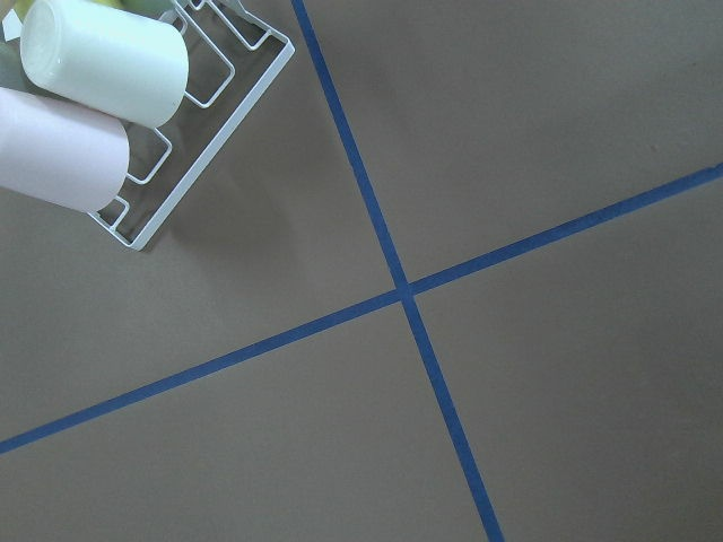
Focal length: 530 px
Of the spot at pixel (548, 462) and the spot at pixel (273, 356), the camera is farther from the spot at pixel (273, 356).
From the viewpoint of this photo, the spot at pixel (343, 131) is 0.44 m away.
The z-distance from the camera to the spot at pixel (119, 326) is 0.45 m.
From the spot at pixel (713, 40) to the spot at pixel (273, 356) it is 0.41 m.
